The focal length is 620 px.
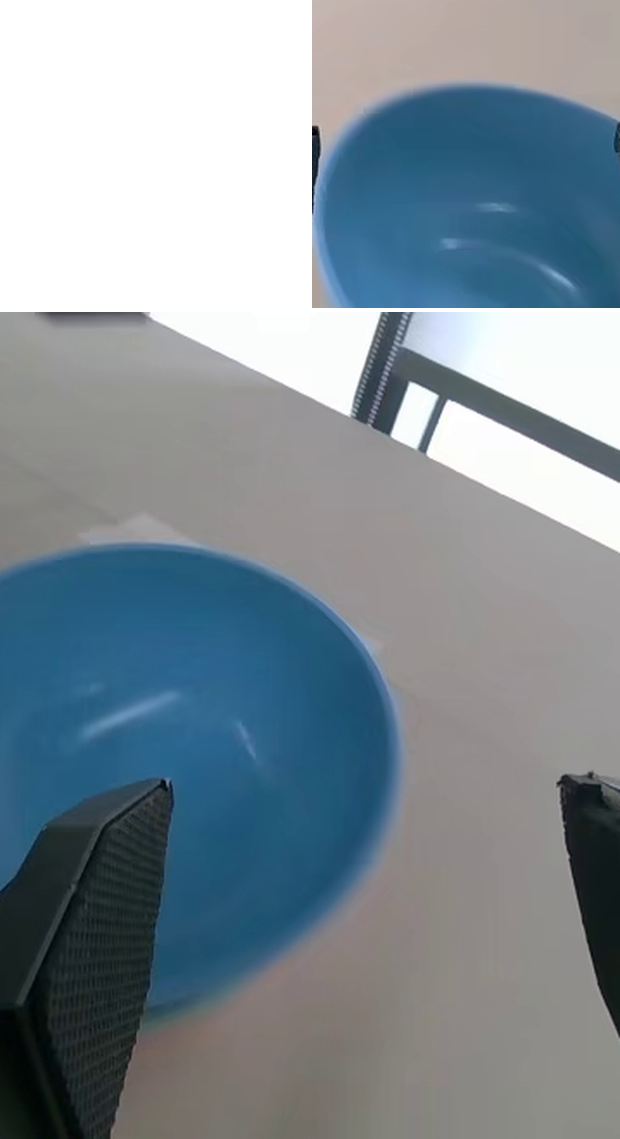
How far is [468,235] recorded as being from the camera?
0.735 feet

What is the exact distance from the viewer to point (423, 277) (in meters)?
0.21

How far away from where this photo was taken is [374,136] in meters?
0.20

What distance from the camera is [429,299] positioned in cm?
21.0

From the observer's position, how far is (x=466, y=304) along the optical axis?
21.4 cm
